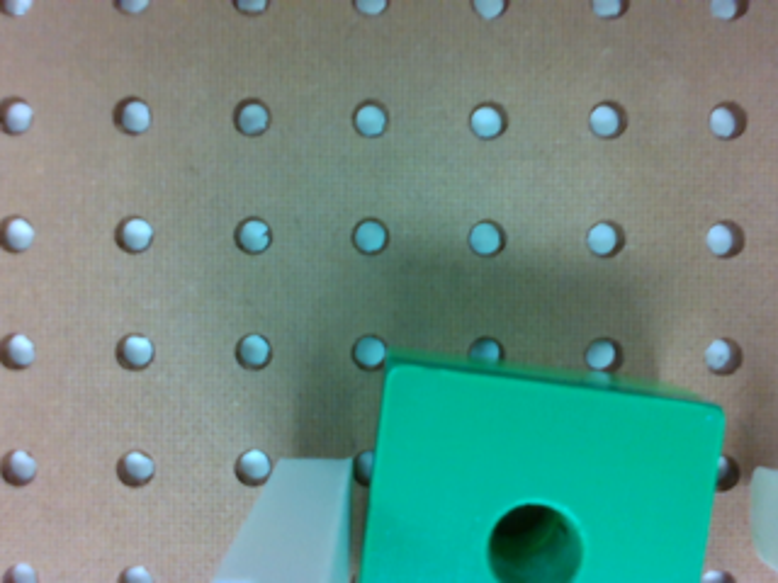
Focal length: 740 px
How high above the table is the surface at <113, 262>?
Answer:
about 0 mm
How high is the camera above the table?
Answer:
about 161 mm
